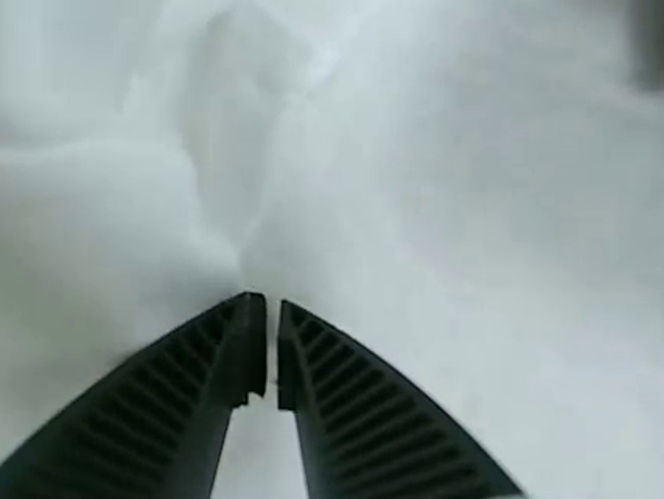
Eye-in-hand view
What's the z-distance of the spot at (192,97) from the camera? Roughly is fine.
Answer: 0.12 m
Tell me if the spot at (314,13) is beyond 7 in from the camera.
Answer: no
